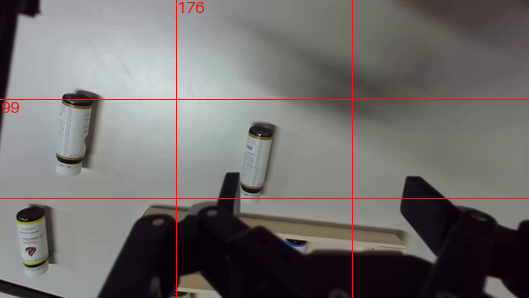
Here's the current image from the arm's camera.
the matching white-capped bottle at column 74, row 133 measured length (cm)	8.0
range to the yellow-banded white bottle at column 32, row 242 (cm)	32.0
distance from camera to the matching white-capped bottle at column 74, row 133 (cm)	27.8
